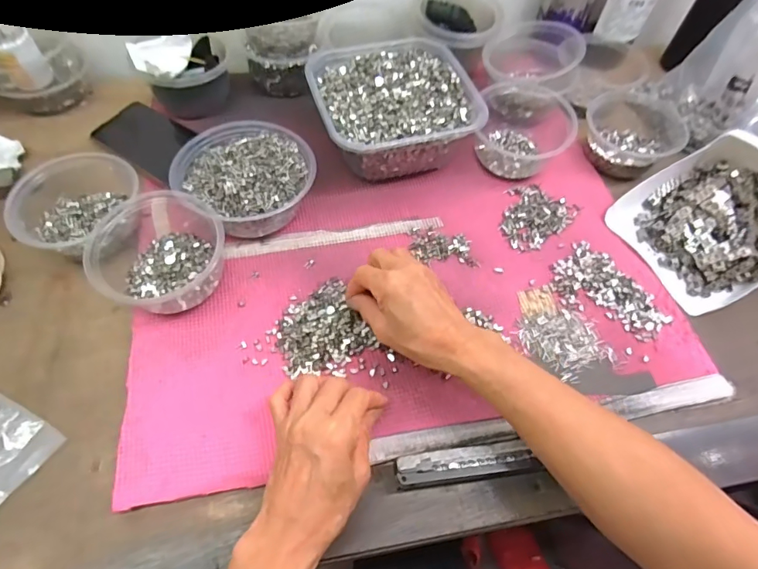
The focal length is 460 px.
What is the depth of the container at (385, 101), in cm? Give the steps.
Endpoints: (317, 109), (488, 109)
Real span ≈ 20.0 cm
Span in pixels = 488 - 317 = 171 px
Distance = focal length × real span / span in pixels = 460 × 20.0 / 171 = 53.8 cm
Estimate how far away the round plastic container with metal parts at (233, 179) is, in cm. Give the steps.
Endpoints: (168, 178), (315, 178)
Real span ≈ 15.4 cm
Span in pixels = 315 - 168 = 147 px
Distance = focal length × real span / span in pixels = 460 × 15.4 / 147 = 48.2 cm
